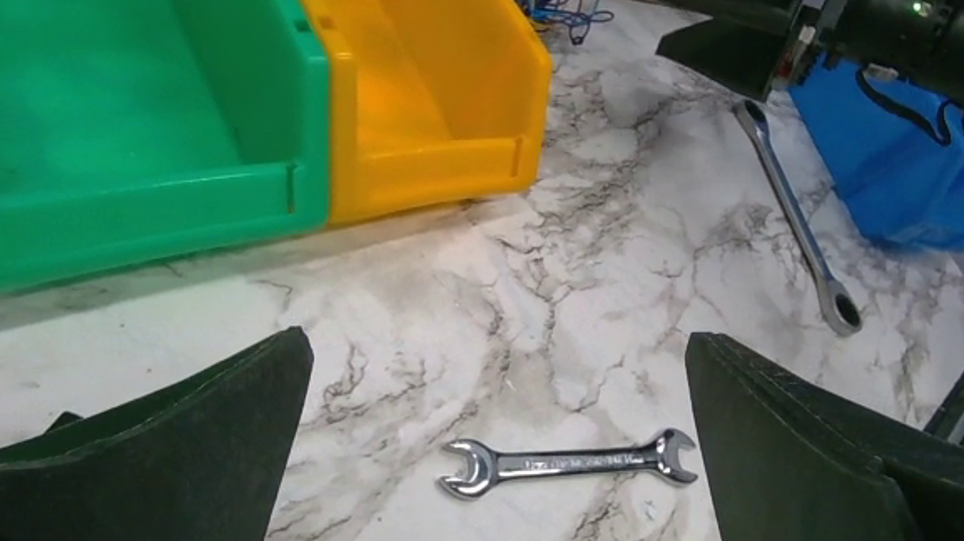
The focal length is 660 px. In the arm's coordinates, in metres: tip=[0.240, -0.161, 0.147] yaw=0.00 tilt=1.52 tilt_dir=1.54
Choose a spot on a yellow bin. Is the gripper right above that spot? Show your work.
Yellow bin: at (441, 67)
Where the gripper would land: (326, 503)
Error right in the picture ~ 0.012 m
Error up in the picture ~ 0.233 m
Picture right, in the arm's axes = (cos(yaw), sin(yaw)) = (cos(0.00), sin(0.00)) = (1.000, 0.000)
Picture up, in the arm's axes = (-sin(yaw), cos(yaw)) = (0.000, 1.000)
Move = error right * picture right + error up * picture up = 0.012 * (1.000, 0.000) + 0.233 * (0.000, 1.000) = (0.012, 0.233) m
Target = tip + move = (0.240, -0.161) + (0.012, 0.233) = (0.252, 0.072) m
Length of the move = sqrt(0.012**2 + 0.233**2) = 0.233 m
Lined up (within 0.02 m)? 0.233 >= 0.02, so no
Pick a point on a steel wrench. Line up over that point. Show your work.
Steel wrench: at (488, 468)
Where the gripper would land: (326, 503)
Error right in the picture ~ 0.064 m
Error up in the picture ~ 0.024 m
Picture right, in the arm's axes = (cos(yaw), sin(yaw)) = (cos(0.00), sin(0.00)) = (1.000, 0.000)
Picture up, in the arm's axes = (-sin(yaw), cos(yaw)) = (0.000, 1.000)
Move = error right * picture right + error up * picture up = 0.064 * (1.000, 0.000) + 0.024 * (0.000, 1.000) = (0.064, 0.024) m
Target = tip + move = (0.240, -0.161) + (0.064, 0.024) = (0.304, -0.137) m
Length of the move = sqrt(0.064**2 + 0.024**2) = 0.068 m
Lined up before moving (within 0.02 m)? 0.068 >= 0.02, so no
